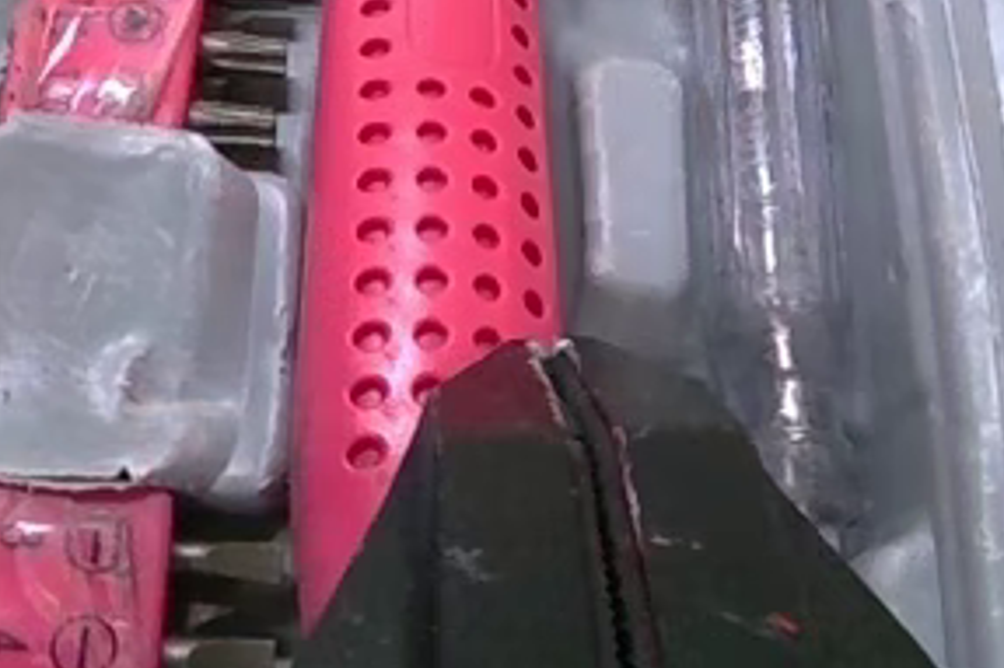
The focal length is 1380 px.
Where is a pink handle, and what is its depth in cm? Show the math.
Location: (432, 250)
Endpoints: (317, 164), (548, 174)
Apparent span = √((548 − 317)² + (174 − 164)²) = 231 px
Real span ≈ 2.0 cm
Distance = focal length × real span ÷ apparent span = 1380 × 2.0 ÷ 231 = 11.9 cm
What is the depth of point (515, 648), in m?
0.062
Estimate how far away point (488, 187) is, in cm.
11.8
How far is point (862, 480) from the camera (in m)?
0.116
